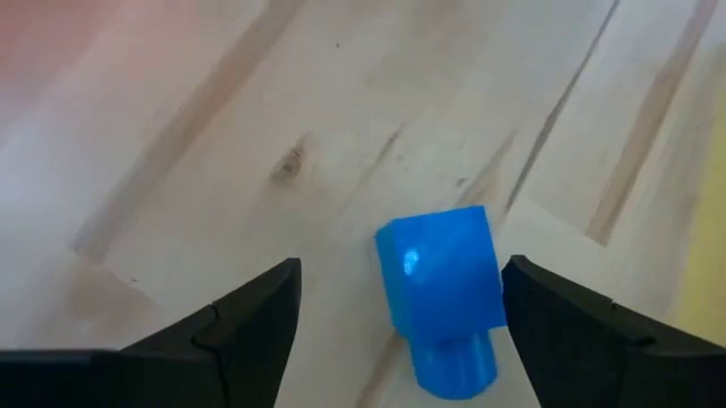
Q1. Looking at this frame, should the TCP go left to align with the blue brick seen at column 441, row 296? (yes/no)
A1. No

